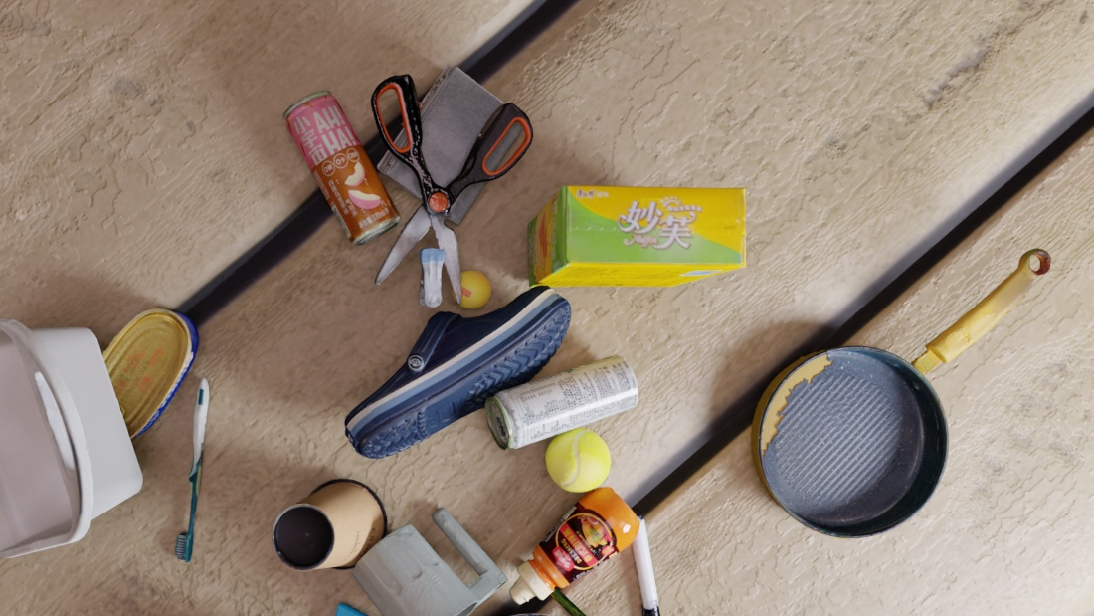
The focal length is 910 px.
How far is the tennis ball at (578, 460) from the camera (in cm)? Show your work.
Edges: (544, 460), (611, 460)
Real size across the view ≈ 6.8 cm
Apparent size = 611 - 544 = 67 px
Distance = focal length × real size / apparent size = 910 × 6.8 / 67 = 92.4 cm
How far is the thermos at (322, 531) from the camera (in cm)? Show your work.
Edges: (273, 526), (387, 526)
Real size across the view ≈ 11.1 cm
Apparent size = 387 - 273 = 114 px
Distance = focal length × real size / apparent size = 910 × 11.1 / 114 = 88.6 cm
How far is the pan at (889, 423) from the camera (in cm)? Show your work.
Edges: (757, 407), (1050, 266)
Real size across the view ≈ 33.1 cm
Apparent size = √((1050 - 757)² + (407 - 266)²) = 325 px
Distance = focal length × real size / apparent size = 910 × 33.1 / 325 = 92.7 cm
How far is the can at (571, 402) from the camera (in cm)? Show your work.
Edges: (489, 427), (635, 378)
Real size across the view ≈ 15.4 cm
Apparent size = √((635 - 489)² + (427 - 378)²) = 154 px
Distance = focal length × real size / apparent size = 910 × 15.4 / 154 = 91.0 cm
